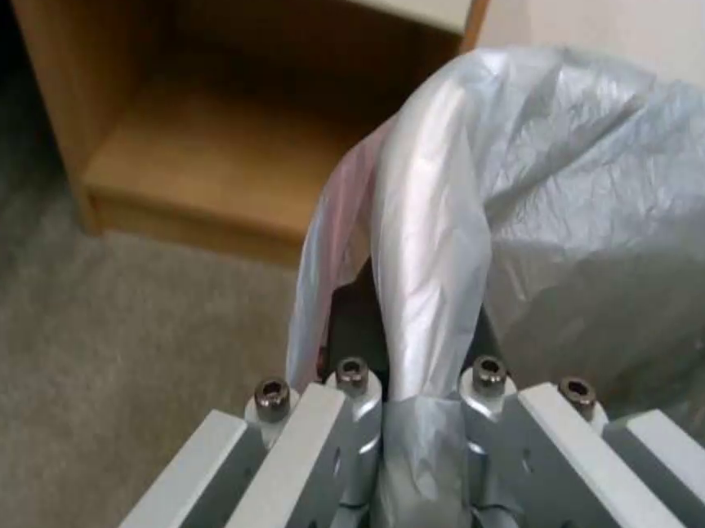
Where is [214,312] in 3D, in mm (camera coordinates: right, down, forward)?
(-172, 45, 502)

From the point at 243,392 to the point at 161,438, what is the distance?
0.089 meters

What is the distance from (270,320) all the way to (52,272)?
0.262 metres

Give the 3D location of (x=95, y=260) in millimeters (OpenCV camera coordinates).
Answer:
(-320, -3, 503)

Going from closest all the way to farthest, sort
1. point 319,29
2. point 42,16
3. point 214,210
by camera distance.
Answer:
point 42,16
point 214,210
point 319,29

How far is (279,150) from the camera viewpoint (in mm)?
557

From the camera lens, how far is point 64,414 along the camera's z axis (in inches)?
16.33

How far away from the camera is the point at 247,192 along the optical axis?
1.670 ft

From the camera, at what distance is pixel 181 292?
1.662 ft

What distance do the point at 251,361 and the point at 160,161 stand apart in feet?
0.725

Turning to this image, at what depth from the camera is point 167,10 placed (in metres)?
0.624

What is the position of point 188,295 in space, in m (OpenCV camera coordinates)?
(-0.206, 0.030, 0.507)

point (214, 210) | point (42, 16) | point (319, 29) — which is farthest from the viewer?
point (319, 29)

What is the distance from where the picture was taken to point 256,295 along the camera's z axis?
20.60 inches

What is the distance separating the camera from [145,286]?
0.500 m

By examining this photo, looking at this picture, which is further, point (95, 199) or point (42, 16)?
point (95, 199)

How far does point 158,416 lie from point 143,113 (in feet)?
1.002

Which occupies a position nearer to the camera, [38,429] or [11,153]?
[38,429]

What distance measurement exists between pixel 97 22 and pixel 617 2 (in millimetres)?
705

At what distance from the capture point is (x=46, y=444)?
39.9cm

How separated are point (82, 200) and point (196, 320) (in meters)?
0.171

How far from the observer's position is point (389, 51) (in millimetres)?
650
